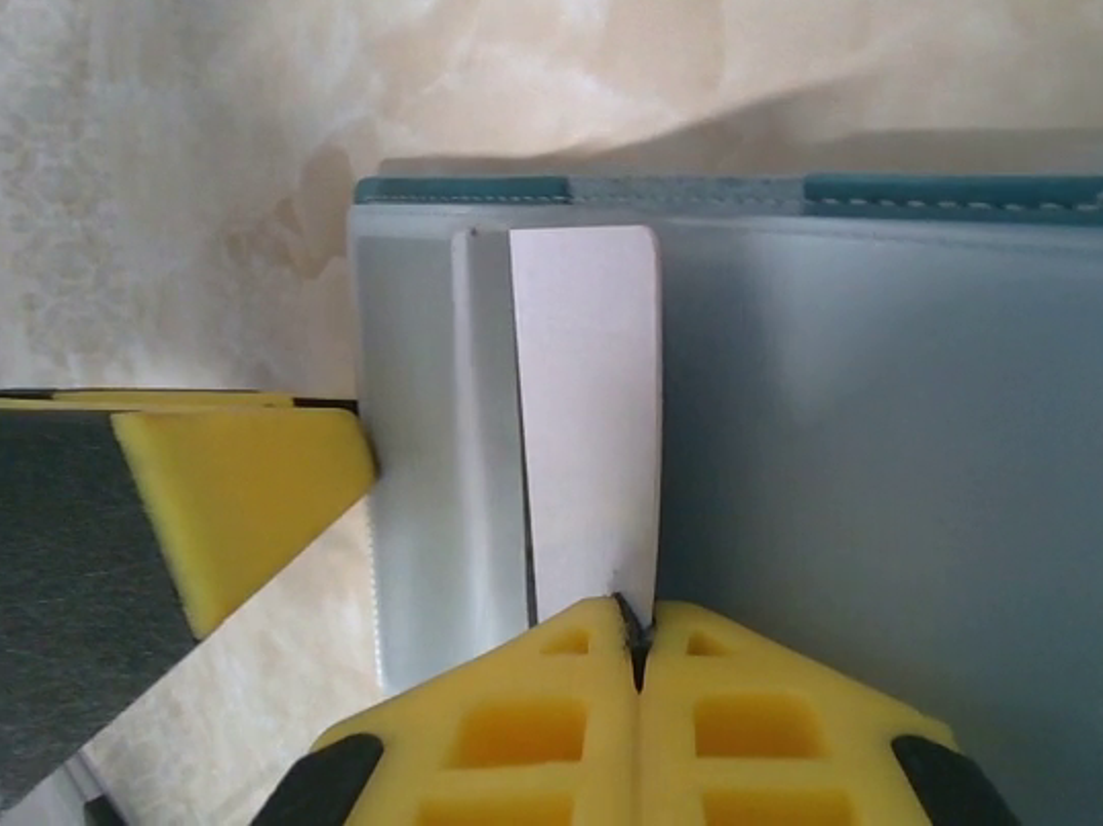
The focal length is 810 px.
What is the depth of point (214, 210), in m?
0.223
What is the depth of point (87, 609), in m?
0.113
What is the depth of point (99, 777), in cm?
45.3
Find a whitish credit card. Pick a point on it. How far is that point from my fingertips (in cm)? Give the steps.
Where the fingertips would meet: pixel (643, 647), depth ≈ 9.3 cm
Whitish credit card: pixel (587, 398), depth ≈ 8.7 cm
Forward = object depth - fingertip depth = 8.7 - 9.3 = -0.6 cm
Right of the fingertips ≈ -0.6 cm
Down from the fingertips ≈ -2.9 cm
Straight-line distance = sqrt(forward^2 + right^2 + down^2) = sqrt((-0.6)^2 + (-0.6)^2 + (-2.9)^2) = 3.0 cm
